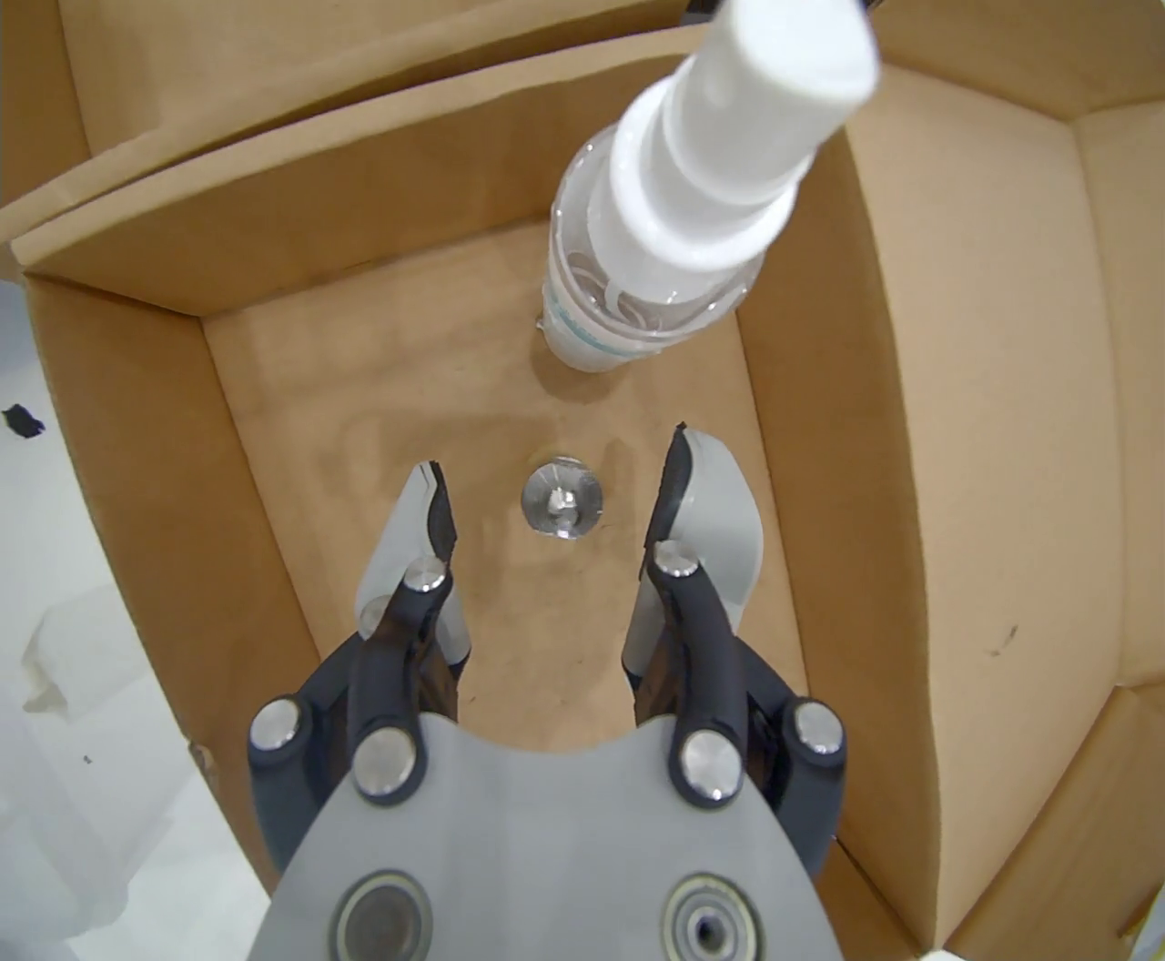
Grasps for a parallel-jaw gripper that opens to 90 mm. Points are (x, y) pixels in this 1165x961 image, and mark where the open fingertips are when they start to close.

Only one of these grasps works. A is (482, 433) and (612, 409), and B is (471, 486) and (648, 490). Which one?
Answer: B

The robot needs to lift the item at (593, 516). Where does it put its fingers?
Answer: [[496, 503], [623, 480]]

